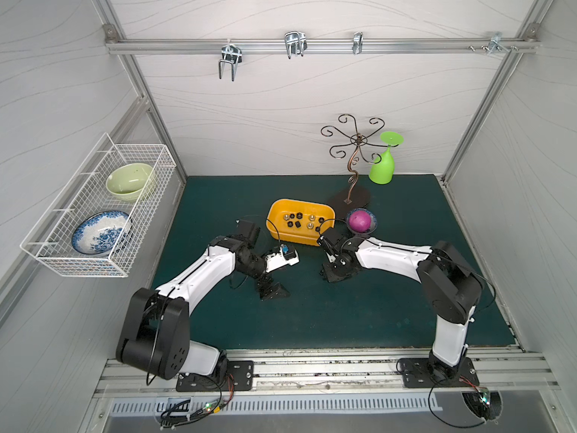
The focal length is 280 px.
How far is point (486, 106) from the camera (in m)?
0.97
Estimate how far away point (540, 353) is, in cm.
79.3
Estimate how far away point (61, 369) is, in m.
0.63
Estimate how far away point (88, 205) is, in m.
0.68
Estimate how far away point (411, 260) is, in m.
0.54
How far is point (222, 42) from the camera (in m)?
0.79
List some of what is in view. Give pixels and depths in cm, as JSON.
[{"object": "green plastic goblet", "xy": [380, 172], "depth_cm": 95.7}, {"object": "white wire basket", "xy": [93, 227], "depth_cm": 64.4}, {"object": "magenta ball", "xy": [359, 221], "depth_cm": 100.4}, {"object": "small blue patterned bowl", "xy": [360, 220], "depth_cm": 100.1}, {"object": "metal hook", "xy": [495, 44], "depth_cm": 78.4}, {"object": "white vent grille", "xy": [336, 404], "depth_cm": 71.5}]
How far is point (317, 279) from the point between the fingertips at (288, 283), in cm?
14.9
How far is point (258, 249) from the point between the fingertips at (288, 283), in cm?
15.6
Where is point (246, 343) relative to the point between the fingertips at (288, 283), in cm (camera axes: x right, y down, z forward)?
-12.2, 17.2, -1.2
